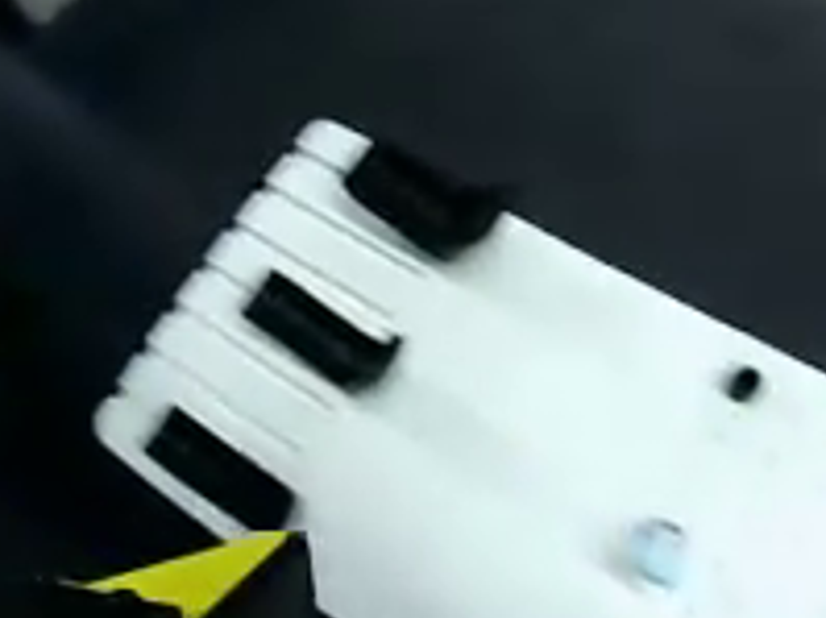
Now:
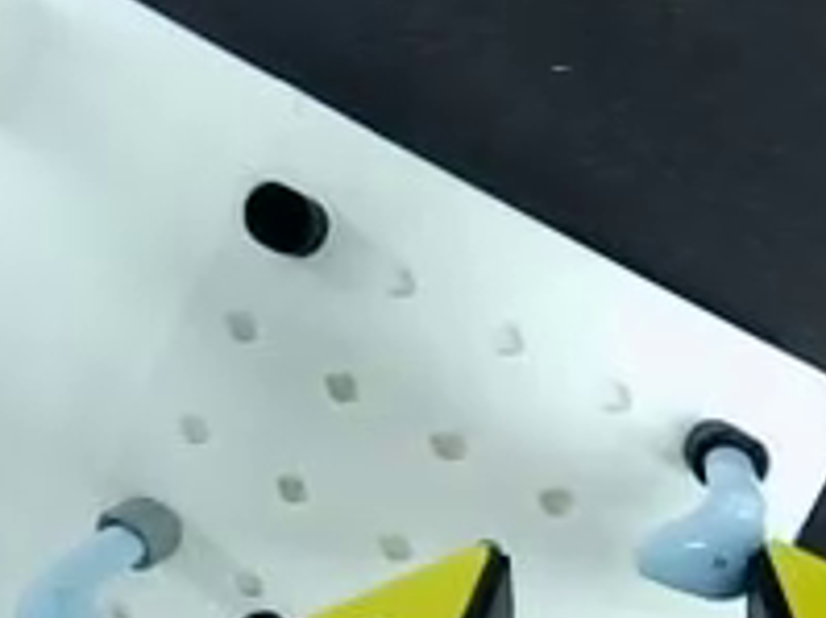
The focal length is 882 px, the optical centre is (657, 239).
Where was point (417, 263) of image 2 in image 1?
[800, 409]
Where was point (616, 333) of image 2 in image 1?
out of view
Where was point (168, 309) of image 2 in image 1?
[673, 432]
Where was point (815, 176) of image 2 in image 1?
out of view
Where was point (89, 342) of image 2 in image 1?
[624, 449]
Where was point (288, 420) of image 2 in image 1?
[740, 484]
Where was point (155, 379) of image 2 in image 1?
[666, 467]
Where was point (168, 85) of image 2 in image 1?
[663, 323]
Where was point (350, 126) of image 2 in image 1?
[762, 346]
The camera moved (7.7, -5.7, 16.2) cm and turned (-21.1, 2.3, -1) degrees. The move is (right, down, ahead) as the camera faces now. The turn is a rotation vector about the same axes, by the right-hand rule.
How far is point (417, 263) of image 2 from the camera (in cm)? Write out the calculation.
Same point in image 1: (800, 409)
Lens distortion: small
Corrected for the turn = (800, 409) rotated by (21.1, -2.3, 1) degrees = (763, 83)
Disparity in x = 763 - 417 = 346 px
Pixels from centre = 763 - 657 = 106 px
Depth = (focal length · move right - pixels from centre · move ahead) / disparity = (882 · 7.7 - 106 · 16.2) / 346 = (6791.4 - 1717.2) / 346 = 5074.2 / 346 = 14.7 cm
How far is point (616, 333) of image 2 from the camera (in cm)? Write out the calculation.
Same point in image 1: out of view, so can't triangulate
Estimated depth ≈ 14.5 cm
